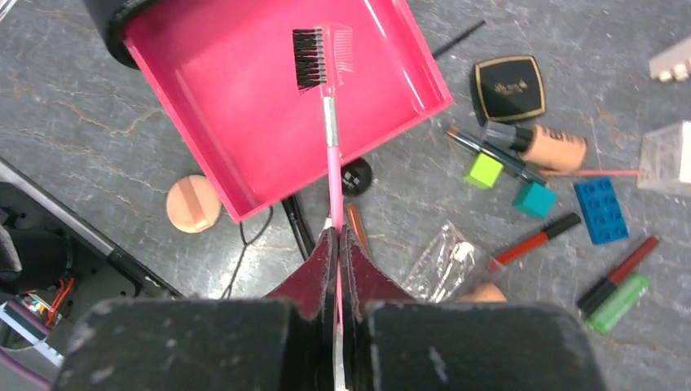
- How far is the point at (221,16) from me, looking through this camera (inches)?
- Approx. 9.8 inches
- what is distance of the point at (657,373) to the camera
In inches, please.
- Approx. 13.3 inches
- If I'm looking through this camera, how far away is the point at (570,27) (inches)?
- Approx. 14.7 inches
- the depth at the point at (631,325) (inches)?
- Approx. 13.5 inches
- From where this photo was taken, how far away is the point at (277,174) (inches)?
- Approx. 10.5 inches
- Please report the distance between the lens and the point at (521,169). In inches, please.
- Approx. 13.6 inches
